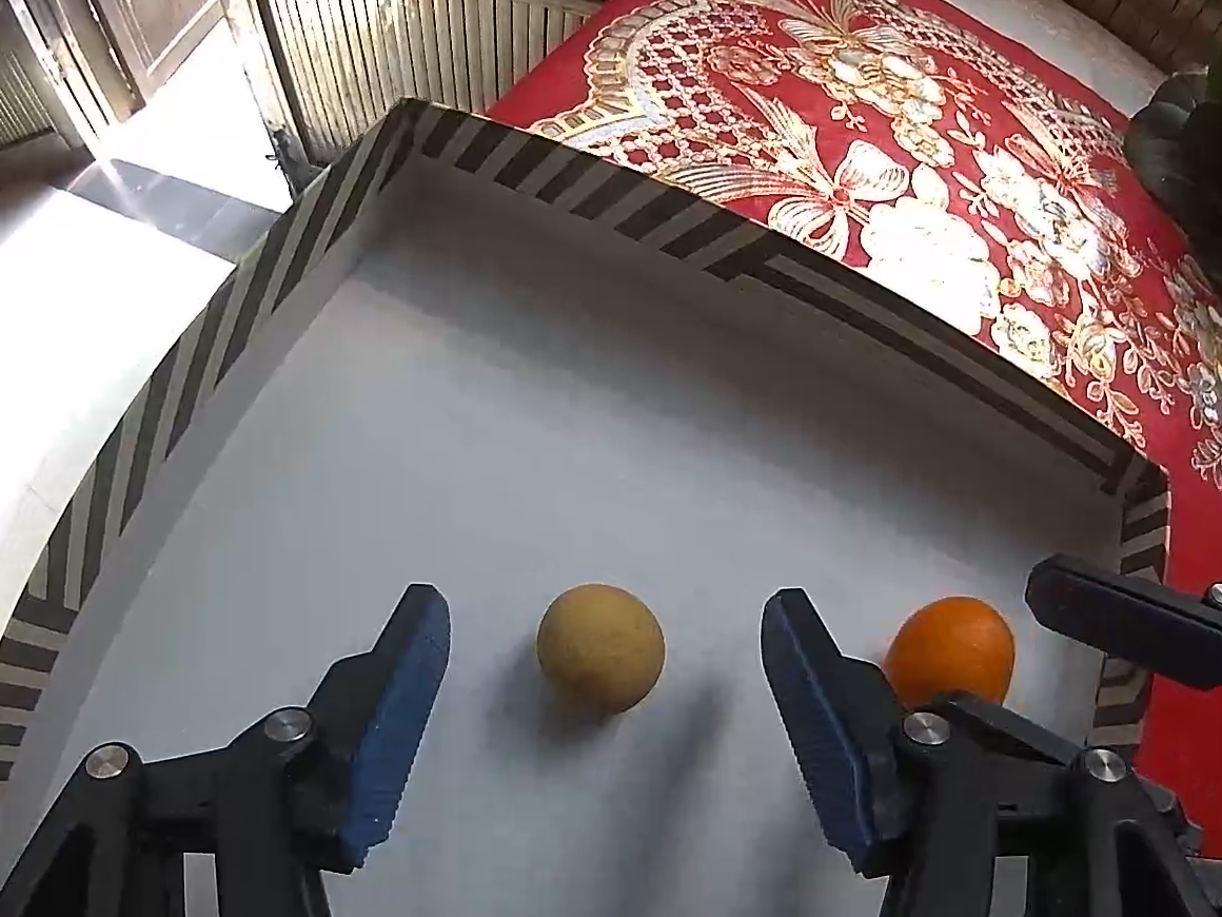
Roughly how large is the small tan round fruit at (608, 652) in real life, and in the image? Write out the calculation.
Real size ≈ 2.4 cm
Endpoints: (542, 619), (659, 678)
Apparent size = sqrt((659 - 542)^2 + (678 - 619)^2) = 131 px
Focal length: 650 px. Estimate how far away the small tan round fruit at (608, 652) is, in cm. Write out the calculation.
Depth = focal length * real size / apparent size = 650 * 2.4 / 131 = 11.9 cm
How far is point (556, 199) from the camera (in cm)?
15.2
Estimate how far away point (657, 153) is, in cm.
18.7
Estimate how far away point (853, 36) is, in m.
0.232
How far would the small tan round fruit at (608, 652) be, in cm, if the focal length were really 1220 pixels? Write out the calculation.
Depth = focal length * real size / apparent size = 1220 * 2.4 / 131 = 22.4 cm
